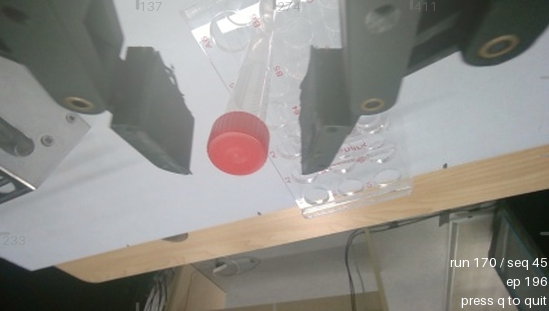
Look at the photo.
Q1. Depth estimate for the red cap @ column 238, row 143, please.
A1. Around 3.6 inches.

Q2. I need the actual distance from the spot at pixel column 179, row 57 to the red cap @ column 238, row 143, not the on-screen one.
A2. It's about 5.6 inches.

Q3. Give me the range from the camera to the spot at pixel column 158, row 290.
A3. Somewhere near 64.2 inches.

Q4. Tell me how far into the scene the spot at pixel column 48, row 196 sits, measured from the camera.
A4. 12.3 inches or so.

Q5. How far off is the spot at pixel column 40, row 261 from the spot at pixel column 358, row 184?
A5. About 19.0 inches apart.

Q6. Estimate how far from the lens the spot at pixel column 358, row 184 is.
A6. It's about 7.3 inches away.

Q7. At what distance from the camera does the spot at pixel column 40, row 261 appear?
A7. Somewhere near 16.2 inches.

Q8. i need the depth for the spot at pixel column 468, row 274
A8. Close to 73.4 inches.

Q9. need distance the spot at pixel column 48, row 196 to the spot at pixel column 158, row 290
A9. Approximately 62.0 inches.

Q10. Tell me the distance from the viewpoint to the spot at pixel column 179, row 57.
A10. Somewhere near 7.9 inches.

